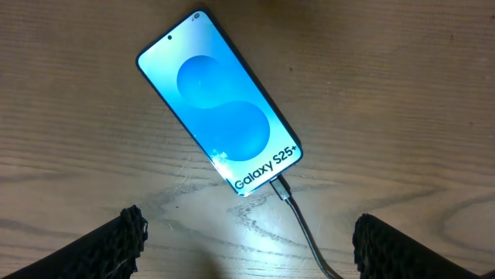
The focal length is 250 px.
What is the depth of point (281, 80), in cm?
22.6
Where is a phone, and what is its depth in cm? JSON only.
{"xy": [193, 67], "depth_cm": 21.2}
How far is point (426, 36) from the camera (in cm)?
22.3
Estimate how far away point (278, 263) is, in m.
0.268
